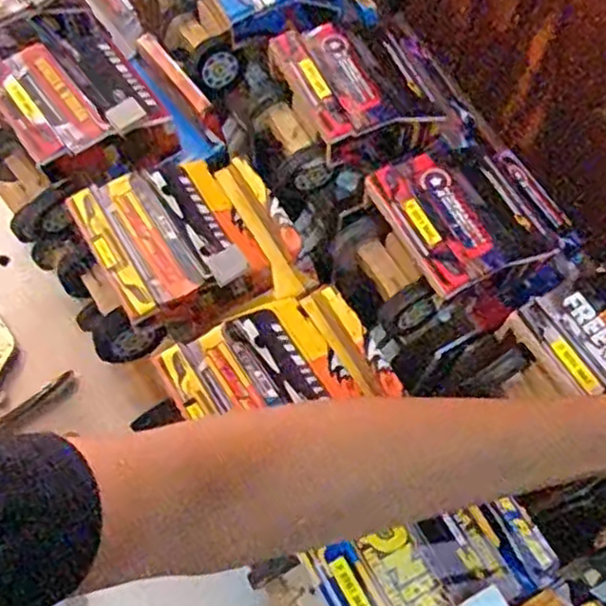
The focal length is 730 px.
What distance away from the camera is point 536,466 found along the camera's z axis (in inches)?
13.99

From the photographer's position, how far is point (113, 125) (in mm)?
508

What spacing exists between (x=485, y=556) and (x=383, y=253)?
8.48 inches

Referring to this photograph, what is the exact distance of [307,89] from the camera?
547 mm

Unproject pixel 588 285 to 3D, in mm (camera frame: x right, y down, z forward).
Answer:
(184, -11, 467)

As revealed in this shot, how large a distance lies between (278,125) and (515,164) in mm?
186

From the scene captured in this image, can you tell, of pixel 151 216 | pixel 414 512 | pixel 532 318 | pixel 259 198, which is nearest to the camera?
pixel 414 512

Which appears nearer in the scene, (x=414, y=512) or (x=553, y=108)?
(x=414, y=512)

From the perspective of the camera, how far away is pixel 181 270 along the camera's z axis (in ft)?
1.56

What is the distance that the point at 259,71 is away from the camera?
59.6 centimetres

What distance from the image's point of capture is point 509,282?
536mm

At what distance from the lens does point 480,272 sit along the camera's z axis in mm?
471

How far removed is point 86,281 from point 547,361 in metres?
0.32

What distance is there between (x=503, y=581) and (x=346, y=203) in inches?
12.75

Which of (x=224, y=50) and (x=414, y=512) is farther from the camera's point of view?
(x=224, y=50)

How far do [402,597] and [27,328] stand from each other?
0.55m

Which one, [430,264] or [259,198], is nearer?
[430,264]

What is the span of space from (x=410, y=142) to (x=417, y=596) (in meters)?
0.33

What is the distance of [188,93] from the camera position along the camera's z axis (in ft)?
1.90

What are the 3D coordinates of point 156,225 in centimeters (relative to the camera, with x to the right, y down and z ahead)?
(-9.8, -5.2, 48.8)

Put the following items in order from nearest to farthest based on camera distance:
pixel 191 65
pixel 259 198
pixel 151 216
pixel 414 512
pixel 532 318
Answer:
1. pixel 414 512
2. pixel 532 318
3. pixel 151 216
4. pixel 259 198
5. pixel 191 65

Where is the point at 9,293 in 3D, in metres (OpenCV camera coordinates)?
(-0.325, -0.011, 0.803)

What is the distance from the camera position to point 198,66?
1.933 ft
